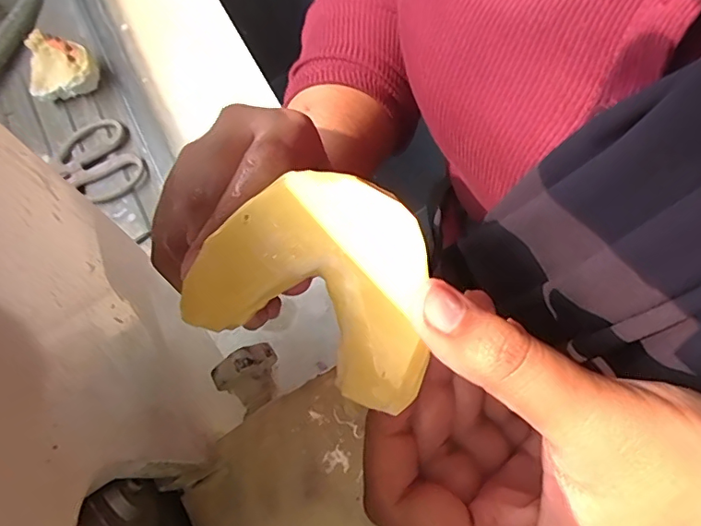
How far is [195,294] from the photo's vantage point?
5.64 inches

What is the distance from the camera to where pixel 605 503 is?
0.121m

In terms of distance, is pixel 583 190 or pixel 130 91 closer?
pixel 583 190

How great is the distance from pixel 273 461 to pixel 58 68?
436 millimetres

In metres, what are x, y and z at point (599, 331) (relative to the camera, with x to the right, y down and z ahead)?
(0.090, 0.025, 0.183)

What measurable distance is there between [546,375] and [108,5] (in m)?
0.584

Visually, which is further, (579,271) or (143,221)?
(143,221)

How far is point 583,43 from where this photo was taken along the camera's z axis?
0.161m

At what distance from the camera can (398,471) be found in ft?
0.479

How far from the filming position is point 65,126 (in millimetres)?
509

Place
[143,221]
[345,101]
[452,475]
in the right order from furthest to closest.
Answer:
[143,221], [345,101], [452,475]

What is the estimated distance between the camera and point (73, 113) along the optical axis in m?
0.511

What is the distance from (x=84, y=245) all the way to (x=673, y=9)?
0.721 feet

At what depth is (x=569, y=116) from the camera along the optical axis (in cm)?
17.5

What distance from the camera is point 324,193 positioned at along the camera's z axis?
0.140m

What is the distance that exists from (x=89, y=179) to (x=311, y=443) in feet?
1.161

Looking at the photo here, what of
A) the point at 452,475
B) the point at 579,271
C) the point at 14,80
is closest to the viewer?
the point at 452,475

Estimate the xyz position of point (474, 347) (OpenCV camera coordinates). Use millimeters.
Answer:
(29, 20, 120)

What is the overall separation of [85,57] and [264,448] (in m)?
0.422

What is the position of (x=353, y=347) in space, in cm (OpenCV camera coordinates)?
(0.1, 2.3, 14.2)

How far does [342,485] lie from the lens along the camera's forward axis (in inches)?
8.43

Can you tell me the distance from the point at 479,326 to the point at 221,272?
2.72 inches

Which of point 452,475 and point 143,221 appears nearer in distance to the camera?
point 452,475
